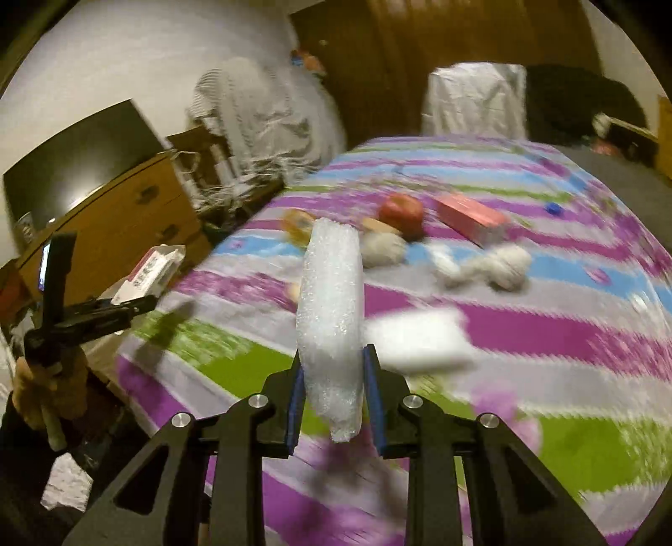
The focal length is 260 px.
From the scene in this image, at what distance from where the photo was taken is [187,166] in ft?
3.82

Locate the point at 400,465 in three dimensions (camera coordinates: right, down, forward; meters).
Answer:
(0.040, 0.112, 0.130)

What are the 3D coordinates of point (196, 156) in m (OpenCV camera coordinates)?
(-0.808, -0.758, 1.207)

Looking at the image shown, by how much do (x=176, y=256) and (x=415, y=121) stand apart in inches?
81.26

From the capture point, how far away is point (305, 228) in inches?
15.43

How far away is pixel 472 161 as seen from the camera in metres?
0.62

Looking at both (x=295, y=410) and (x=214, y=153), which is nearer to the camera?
(x=295, y=410)

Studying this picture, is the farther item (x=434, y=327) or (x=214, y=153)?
(x=214, y=153)

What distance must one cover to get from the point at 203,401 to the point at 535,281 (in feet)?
1.20

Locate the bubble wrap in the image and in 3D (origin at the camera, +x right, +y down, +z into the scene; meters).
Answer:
[332, 302], at (-0.002, 0.007, 0.118)

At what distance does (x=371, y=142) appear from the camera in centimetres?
110.0

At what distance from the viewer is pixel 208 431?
0.07 meters

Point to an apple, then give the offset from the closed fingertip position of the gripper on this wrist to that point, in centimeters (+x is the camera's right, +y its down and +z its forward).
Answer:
(401, 210), offset (8.9, -14.2, 20.8)

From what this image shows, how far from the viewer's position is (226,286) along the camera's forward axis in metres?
0.36

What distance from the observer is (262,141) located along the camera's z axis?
1295 millimetres

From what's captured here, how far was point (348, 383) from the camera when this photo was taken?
11.1cm

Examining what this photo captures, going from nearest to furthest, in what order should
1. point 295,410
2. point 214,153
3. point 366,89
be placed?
point 295,410 → point 214,153 → point 366,89

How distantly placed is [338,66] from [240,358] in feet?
9.30

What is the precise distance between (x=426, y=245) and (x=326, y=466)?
0.982ft
